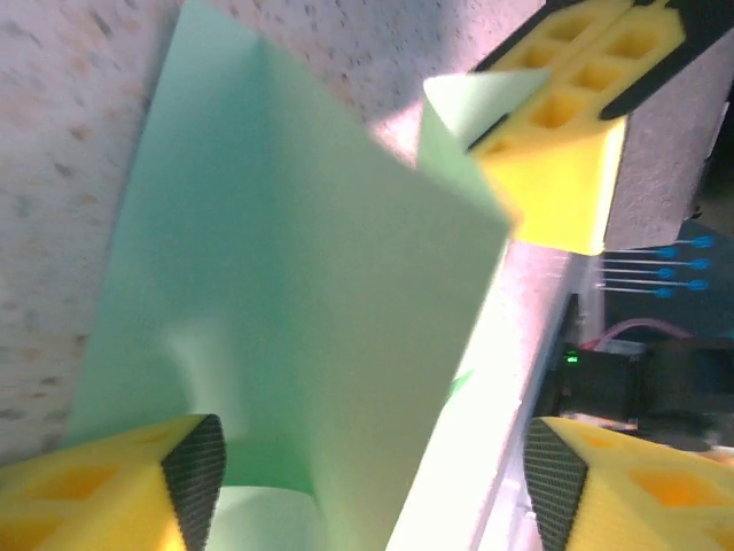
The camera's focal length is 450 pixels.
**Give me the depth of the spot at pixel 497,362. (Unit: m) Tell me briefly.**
Close to 0.288 m.

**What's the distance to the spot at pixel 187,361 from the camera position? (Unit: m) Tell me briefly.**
Looks like 0.099 m.

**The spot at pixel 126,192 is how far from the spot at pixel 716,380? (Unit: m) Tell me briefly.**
About 0.423 m.

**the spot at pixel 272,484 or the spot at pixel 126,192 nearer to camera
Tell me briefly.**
Looks like the spot at pixel 126,192.

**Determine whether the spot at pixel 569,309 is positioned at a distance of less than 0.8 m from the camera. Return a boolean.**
True

